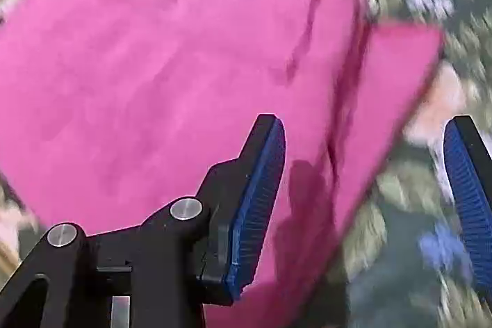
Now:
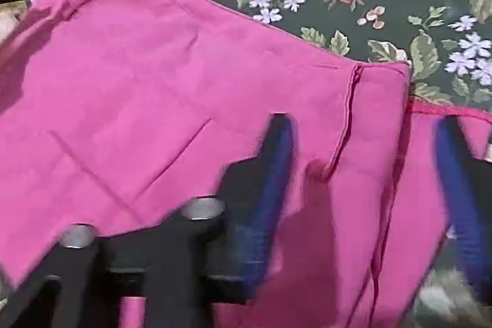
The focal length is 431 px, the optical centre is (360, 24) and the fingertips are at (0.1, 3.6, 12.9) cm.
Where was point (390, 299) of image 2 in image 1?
[351, 187]
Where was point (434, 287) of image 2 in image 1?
[391, 178]
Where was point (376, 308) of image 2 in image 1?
[336, 199]
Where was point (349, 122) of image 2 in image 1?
[309, 29]
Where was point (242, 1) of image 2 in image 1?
out of view
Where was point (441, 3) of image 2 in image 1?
out of view
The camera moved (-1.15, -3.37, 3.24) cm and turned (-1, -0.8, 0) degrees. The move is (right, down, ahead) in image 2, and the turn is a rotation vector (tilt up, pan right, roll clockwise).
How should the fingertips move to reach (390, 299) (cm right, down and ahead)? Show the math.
Same point in image 1: (351, 187)
Lens distortion: too large to triangulate
Depth ≈ 12.2 cm
Right of the camera ≈ 1.0 cm
Down from the camera ≈ 9.2 cm
From the fingertips = (right, down, depth) - fingertips = (1.0, 9.2, 12.2) - (0.1, 3.6, 12.9) = (0.9, 5.6, -0.7) cm
Between the fingers? no
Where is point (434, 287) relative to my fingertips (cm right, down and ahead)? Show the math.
Same point in image 1: (391, 178)
Lens distortion: too large to triangulate
Depth ≈ 12.6 cm
Right of the camera ≈ 2.5 cm
Down from the camera ≈ 9.0 cm
From the fingertips = (right, down, depth) - fingertips = (2.5, 9.0, 12.6) - (0.1, 3.6, 12.9) = (2.4, 5.4, -0.3) cm
Between the fingers? no
